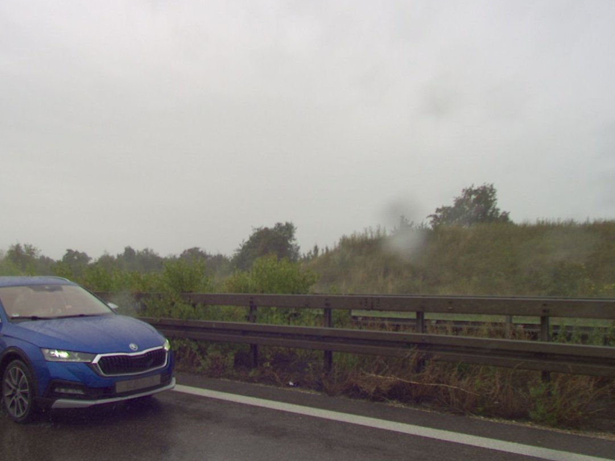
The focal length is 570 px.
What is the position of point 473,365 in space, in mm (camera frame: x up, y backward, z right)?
(-1652, -7367, 2039)

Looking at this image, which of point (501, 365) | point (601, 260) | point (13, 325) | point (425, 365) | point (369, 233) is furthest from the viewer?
point (369, 233)

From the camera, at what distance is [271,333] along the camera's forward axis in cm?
806

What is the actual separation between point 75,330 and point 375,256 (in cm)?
3472

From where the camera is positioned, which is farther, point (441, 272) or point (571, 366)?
point (441, 272)

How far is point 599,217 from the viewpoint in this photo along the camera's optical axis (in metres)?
35.8

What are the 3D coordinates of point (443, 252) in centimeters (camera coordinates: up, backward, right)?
(-139, -3744, 845)

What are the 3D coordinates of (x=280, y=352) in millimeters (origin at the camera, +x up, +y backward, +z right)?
(-1917, -9115, -436)

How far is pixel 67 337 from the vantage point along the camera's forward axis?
5543 mm

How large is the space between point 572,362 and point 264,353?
4.31 metres

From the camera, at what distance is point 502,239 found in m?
37.0

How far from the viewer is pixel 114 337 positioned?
589cm

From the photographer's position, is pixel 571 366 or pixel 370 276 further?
pixel 370 276

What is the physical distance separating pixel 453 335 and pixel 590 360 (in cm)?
214

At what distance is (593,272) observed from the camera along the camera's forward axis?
30.1 metres

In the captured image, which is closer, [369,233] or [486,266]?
[486,266]

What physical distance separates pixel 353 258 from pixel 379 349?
1320 inches

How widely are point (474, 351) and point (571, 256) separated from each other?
29.1 meters

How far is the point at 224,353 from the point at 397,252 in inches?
1248

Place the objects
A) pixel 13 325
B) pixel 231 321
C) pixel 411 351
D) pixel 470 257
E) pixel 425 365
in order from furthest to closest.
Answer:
1. pixel 470 257
2. pixel 231 321
3. pixel 425 365
4. pixel 411 351
5. pixel 13 325

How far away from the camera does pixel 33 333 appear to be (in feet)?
18.2

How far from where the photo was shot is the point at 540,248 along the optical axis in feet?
114

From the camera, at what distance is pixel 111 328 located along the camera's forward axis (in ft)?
20.2
